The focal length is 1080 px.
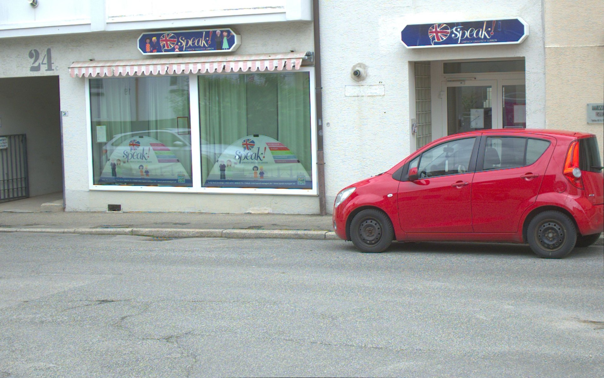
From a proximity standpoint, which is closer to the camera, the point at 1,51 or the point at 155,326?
the point at 155,326

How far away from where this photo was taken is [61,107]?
2431 centimetres

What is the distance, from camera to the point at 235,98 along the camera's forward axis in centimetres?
1915

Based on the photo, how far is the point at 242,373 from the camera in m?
7.67

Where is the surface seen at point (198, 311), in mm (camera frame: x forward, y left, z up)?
(10337, 970, -1197)

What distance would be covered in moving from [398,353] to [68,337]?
119 inches

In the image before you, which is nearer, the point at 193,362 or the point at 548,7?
the point at 193,362

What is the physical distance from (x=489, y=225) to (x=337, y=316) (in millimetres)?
4084

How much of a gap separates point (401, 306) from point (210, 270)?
3527mm

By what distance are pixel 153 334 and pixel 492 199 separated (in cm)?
546

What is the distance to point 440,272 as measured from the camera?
12236 mm

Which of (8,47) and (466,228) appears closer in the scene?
(466,228)

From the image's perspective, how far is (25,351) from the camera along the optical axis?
8.89 meters

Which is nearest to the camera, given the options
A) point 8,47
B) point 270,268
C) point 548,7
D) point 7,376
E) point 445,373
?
point 445,373

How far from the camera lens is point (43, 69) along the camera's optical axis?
20722mm

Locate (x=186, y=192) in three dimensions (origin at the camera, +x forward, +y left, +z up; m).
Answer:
(19.48, 2.06, -0.13)

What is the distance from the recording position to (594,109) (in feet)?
52.9

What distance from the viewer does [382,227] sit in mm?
13986

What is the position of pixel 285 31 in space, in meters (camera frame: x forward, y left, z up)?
(18.36, 0.24, 2.61)

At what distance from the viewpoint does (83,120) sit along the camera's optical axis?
20.5 m

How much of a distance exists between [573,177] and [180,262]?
5.03m

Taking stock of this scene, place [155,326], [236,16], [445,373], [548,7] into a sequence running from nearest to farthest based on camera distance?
[445,373]
[155,326]
[548,7]
[236,16]

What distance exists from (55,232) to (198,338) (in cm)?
1001
